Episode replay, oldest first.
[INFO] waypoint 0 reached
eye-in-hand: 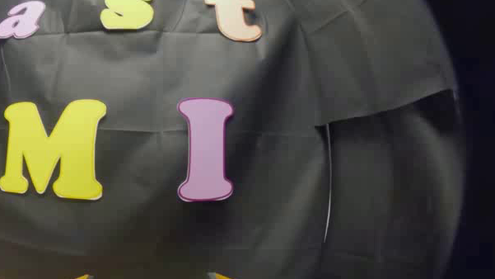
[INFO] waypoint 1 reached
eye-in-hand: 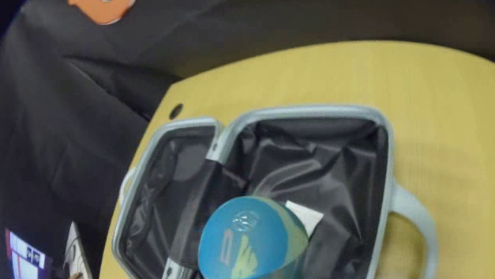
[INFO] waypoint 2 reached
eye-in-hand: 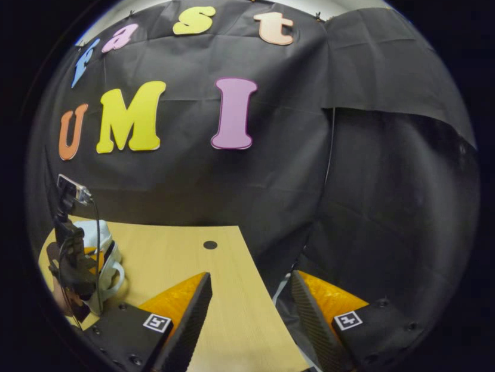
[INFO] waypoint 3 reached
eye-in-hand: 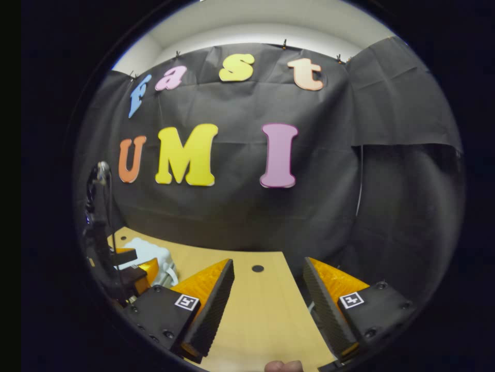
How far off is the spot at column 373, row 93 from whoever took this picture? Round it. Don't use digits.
twenty-three inches

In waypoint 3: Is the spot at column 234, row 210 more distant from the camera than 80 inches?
no

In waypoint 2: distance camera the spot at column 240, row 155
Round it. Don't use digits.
thirty-one inches

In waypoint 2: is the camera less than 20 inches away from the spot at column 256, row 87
no

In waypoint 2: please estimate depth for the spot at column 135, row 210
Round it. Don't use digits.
thirty inches

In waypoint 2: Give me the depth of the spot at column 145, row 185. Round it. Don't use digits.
twenty-nine inches

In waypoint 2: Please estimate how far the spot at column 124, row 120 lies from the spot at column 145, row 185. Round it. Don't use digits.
thirteen inches

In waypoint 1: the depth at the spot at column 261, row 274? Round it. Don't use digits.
two inches

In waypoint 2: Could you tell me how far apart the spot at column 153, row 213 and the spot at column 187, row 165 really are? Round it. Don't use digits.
eleven inches

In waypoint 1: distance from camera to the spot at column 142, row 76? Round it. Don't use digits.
twenty-six inches

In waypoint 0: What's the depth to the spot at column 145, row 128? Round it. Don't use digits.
twenty-eight inches

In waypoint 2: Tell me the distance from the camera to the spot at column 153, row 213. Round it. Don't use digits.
thirty-one inches

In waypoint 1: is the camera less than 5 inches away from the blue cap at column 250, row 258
yes

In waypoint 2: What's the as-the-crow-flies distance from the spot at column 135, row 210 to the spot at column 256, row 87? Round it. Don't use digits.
thirty-one inches

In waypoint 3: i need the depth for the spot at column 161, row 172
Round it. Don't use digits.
thirty-one inches

